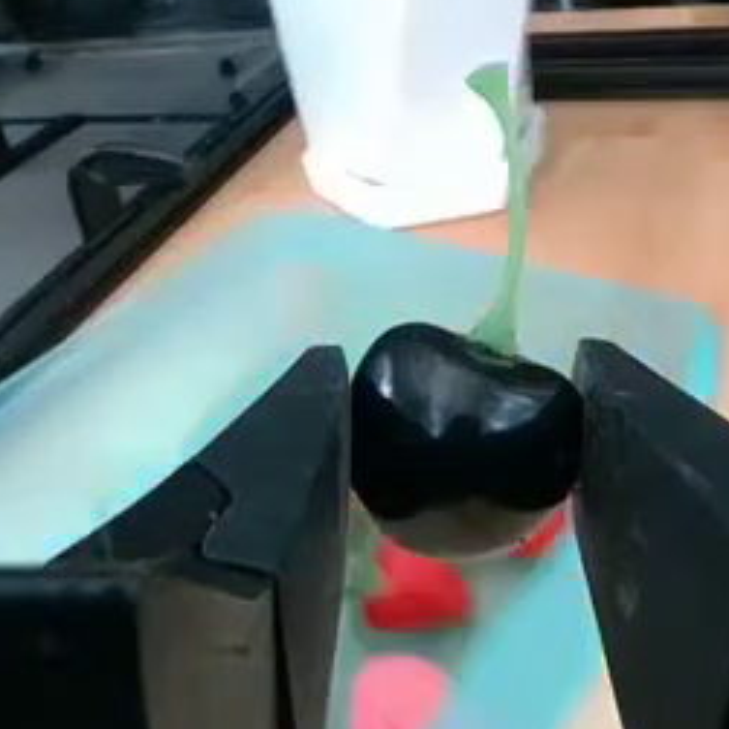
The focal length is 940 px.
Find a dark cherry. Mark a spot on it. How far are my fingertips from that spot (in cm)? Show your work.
Where the fingertips would meet: pixel (464, 394), depth ≈ 11.0 cm
Dark cherry: pixel (463, 410), depth ≈ 9.4 cm
Ahead = object depth - fingertip depth = 9.4 - 11.0 = -1.6 cm
Right of the fingertips ≈ -0.2 cm
Down from the fingertips ≈ -0.1 cm
Straight-line distance = √(ahead² + right² + down²) = √((-1.6)² + (-0.2)² + (-0.1)²) = 1.6 cm
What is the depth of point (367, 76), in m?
0.448
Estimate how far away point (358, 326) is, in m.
0.413
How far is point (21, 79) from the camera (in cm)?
376.3
